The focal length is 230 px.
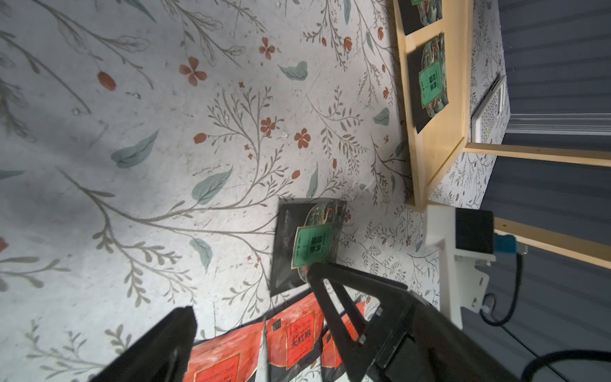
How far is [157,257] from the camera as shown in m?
0.14

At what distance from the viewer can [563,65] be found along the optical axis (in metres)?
0.52

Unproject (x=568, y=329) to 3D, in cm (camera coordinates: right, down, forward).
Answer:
(58.1, 28.6, 52.9)

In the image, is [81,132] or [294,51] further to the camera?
[294,51]

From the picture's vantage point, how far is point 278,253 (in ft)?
0.68

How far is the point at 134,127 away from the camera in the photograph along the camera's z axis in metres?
0.12

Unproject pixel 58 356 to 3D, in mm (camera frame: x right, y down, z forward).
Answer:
(-131, 82, 122)

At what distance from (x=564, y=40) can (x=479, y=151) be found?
340 mm

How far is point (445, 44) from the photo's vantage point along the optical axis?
0.29 m

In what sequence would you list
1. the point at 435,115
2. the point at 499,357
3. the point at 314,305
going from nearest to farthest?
the point at 314,305
the point at 435,115
the point at 499,357

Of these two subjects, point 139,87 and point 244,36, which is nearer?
point 139,87

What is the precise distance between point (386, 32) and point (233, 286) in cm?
27.5

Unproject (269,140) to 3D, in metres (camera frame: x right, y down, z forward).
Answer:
(-0.028, -0.037, 0.179)

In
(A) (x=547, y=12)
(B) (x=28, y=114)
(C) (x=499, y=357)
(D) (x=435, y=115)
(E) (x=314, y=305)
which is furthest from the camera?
(C) (x=499, y=357)

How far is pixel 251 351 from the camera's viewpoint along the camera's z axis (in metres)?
0.21

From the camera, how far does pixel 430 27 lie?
255mm

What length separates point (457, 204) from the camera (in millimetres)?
520

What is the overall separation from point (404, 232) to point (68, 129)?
0.39 meters

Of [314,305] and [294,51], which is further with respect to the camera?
[314,305]

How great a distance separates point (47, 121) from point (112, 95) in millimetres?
28

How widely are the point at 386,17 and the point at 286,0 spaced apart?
129mm

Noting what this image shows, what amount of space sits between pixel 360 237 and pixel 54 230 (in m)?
0.26

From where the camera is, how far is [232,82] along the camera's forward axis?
152 millimetres
